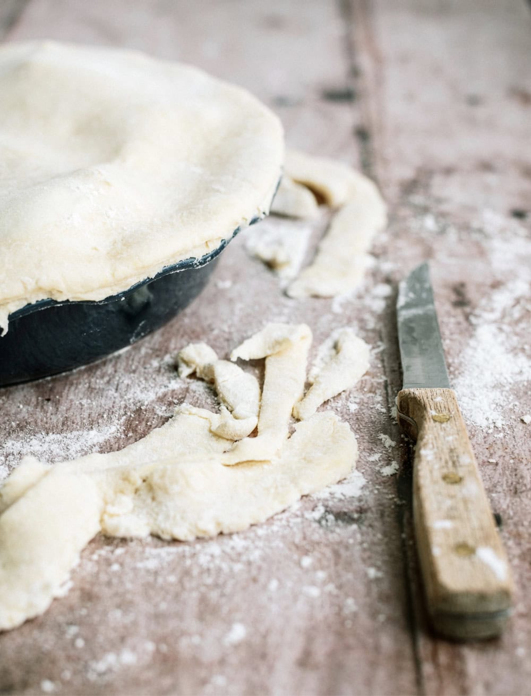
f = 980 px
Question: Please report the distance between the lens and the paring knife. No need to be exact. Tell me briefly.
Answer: Roughly 0.34 m.

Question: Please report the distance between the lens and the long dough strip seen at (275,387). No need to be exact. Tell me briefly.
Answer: Roughly 0.40 m.

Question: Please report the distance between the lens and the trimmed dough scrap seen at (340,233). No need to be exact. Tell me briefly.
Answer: Roughly 0.50 m.

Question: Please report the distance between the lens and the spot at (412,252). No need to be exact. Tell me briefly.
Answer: Roughly 0.50 m.

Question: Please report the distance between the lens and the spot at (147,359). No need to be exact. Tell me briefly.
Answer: Roughly 0.43 m.

